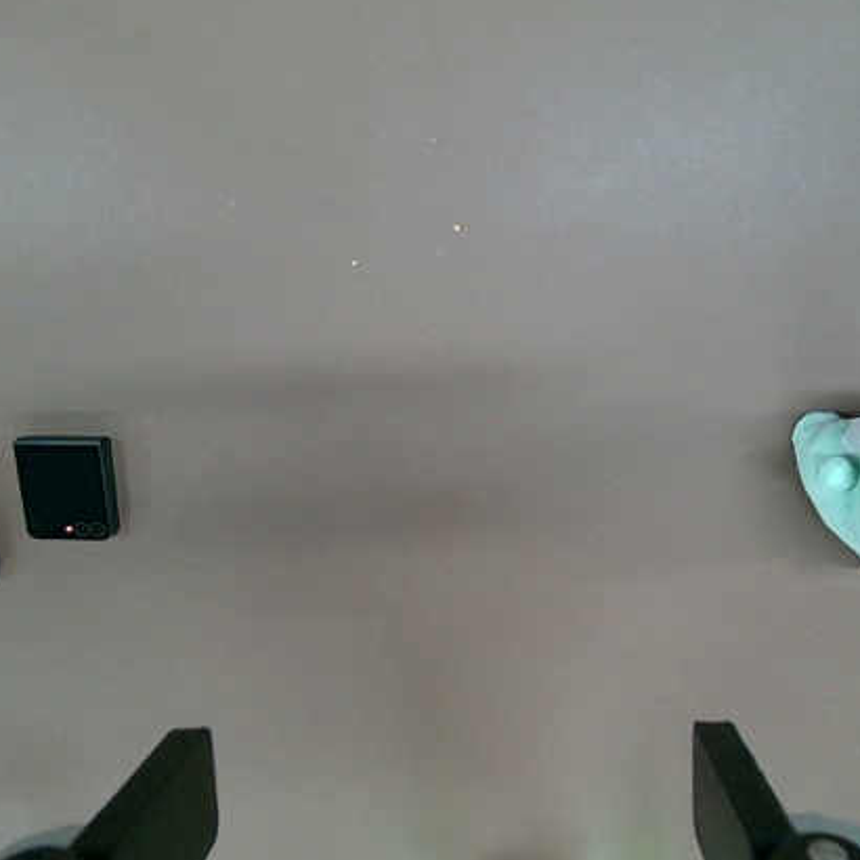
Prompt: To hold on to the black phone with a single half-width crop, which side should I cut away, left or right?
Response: Right

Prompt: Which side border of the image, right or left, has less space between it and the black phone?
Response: Left

